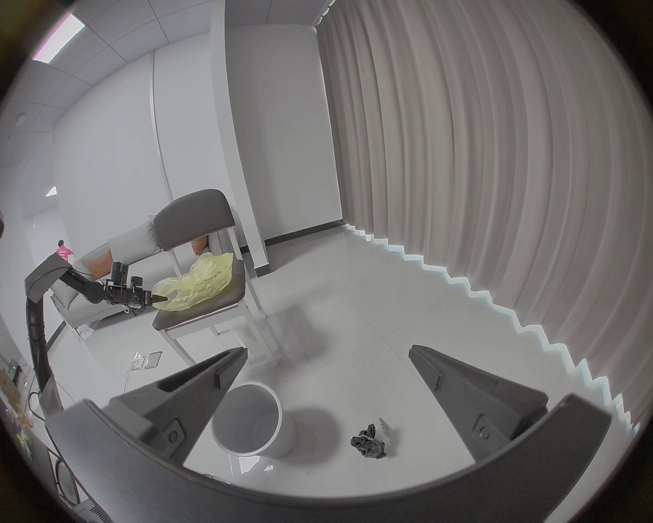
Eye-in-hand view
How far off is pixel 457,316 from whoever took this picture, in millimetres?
806 millimetres.
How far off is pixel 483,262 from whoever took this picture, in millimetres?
804 millimetres.
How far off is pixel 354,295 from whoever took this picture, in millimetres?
1126 millimetres.
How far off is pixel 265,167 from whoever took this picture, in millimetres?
1809 millimetres.
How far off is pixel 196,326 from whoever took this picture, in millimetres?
522 millimetres.
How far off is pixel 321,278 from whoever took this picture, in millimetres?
1361 millimetres.
